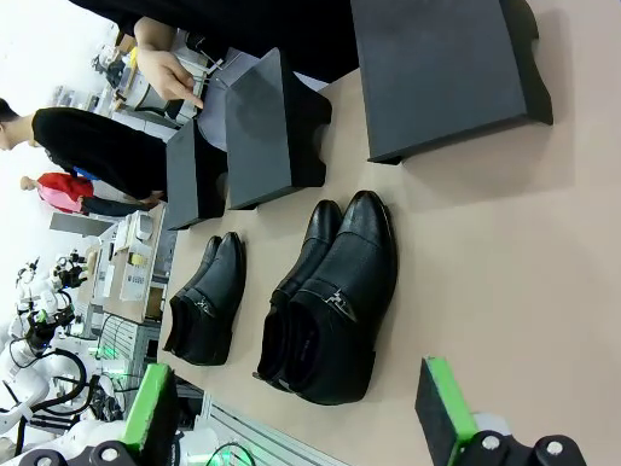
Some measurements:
Looking at this photo, what's the depth of point [457, 269] (cm)? Digits only. 45.5
Looking at this photo, what's the depth of point [112, 89] (cm)? Digits only. 532.3
Looking at this photo, what's the depth of point [328, 137] (cm)? Digits only. 72.3
Looking at this photo, what's the depth of point [404, 304] (cm)? Digits only. 50.2
